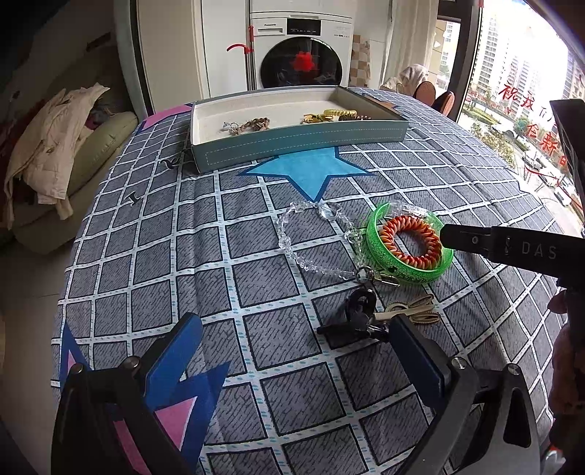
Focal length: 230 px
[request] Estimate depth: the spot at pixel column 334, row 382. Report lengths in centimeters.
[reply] 11
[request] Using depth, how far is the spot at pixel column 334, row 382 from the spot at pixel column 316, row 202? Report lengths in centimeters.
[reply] 14
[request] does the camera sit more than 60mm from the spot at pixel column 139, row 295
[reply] Yes
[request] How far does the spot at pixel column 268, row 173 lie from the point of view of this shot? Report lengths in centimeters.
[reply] 22
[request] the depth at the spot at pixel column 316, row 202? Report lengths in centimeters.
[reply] 19
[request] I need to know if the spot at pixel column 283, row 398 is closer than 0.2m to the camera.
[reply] Yes
